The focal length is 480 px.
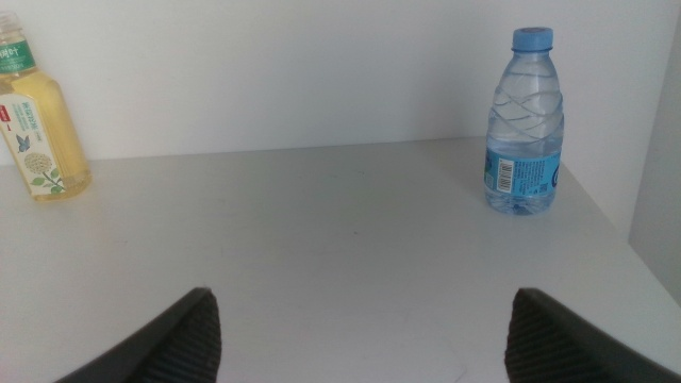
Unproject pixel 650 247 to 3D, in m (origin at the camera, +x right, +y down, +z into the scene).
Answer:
(0.430, 0.072, 0.654)

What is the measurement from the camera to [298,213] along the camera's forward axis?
1.633ft

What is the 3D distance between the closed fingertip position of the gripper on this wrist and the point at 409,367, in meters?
0.21

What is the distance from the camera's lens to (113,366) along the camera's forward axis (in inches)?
3.16

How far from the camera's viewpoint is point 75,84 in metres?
0.62

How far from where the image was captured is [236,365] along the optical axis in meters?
0.32

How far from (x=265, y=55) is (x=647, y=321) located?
473 mm

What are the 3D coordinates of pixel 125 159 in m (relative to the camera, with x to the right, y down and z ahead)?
(-0.292, -0.049, 0.676)

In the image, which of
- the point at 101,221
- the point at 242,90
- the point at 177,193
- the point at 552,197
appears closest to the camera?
the point at 552,197

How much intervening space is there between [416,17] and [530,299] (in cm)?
51.5

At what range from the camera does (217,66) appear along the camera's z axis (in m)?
0.60

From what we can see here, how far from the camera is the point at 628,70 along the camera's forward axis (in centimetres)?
58.5

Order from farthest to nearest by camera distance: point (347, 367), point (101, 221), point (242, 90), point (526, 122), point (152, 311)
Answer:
point (242, 90) > point (101, 221) > point (526, 122) > point (152, 311) > point (347, 367)

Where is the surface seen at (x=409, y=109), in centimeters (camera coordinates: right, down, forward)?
(9.8, -11.0, 62.4)

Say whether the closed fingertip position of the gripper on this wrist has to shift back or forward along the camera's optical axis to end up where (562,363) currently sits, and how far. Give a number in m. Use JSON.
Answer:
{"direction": "back", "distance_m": 0.026}

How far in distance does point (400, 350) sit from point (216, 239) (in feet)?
0.72

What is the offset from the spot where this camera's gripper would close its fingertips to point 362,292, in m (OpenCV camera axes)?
(0.015, 0.045, 0.257)

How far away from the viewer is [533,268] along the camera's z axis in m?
0.39

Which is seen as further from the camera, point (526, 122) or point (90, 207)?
point (90, 207)

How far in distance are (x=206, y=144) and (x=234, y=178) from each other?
0.323 feet

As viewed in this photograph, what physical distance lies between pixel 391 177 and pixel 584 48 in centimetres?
27.9

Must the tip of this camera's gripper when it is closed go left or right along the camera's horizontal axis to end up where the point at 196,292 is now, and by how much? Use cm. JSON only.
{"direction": "left", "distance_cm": 3.9}

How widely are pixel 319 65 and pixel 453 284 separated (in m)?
0.34

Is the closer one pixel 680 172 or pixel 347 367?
pixel 347 367

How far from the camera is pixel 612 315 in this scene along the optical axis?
1.093ft

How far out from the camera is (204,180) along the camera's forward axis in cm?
59.3
